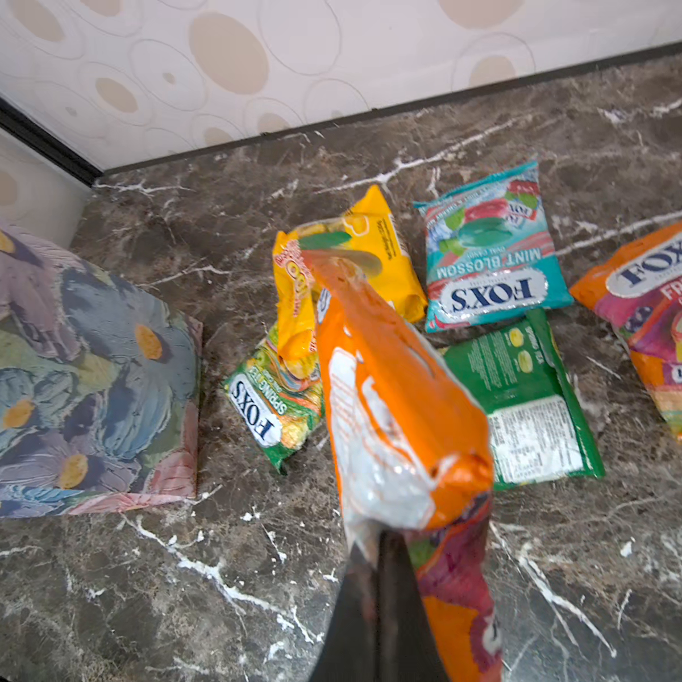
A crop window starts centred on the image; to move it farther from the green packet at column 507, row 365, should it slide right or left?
Left.
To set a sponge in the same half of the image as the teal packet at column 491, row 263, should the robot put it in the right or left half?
Right.
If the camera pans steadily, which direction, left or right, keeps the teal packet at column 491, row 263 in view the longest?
Right.
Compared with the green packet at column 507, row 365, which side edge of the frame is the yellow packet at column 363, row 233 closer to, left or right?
Left.
